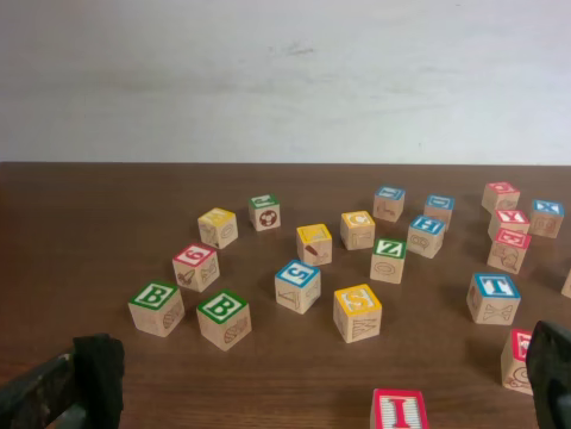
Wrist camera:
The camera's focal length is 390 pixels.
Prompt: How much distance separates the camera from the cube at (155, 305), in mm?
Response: About 304 mm from the camera.

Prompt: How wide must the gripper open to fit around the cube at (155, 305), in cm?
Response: The cube at (155, 305): about 4.7 cm.

